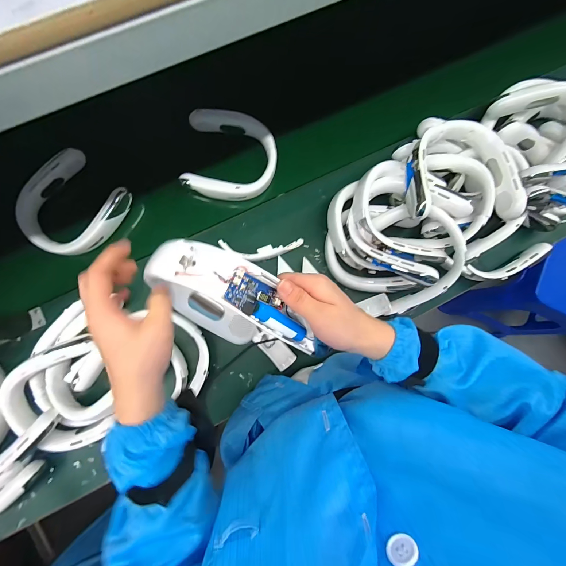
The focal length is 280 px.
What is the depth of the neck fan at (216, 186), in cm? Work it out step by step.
Endpoints: (179, 175), (274, 175)
True size ≈ 21.5 cm
Size in the image = 274 − 179 = 95 px
Depth = focal length × true size ÷ size in the image = 280 × 21.5 ÷ 95 = 63.4 cm
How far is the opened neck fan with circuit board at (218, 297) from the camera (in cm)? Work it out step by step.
Endpoints: (146, 262), (315, 349)
True size ≈ 18.7 cm
Size in the image = √((315 − 146)² + (349 − 262)²) = 190 px
Depth = focal length × true size ÷ size in the image = 280 × 18.7 ÷ 190 = 27.6 cm
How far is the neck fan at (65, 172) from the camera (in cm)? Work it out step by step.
Endpoints: (85, 156), (21, 232)
True size ≈ 21.1 cm
Size in the image = √((85 − 21)² + (232 − 156)²) = 99 px
Depth = focal length × true size ÷ size in the image = 280 × 21.1 ÷ 99 = 59.7 cm
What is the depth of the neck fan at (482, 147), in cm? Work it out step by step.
Endpoints: (418, 152), (526, 193)
True size ≈ 21.6 cm
Size in the image = √((526 − 418)² + (193 − 152)²) = 116 px
Depth = focal length × true size ÷ size in the image = 280 × 21.6 ÷ 116 = 52.1 cm
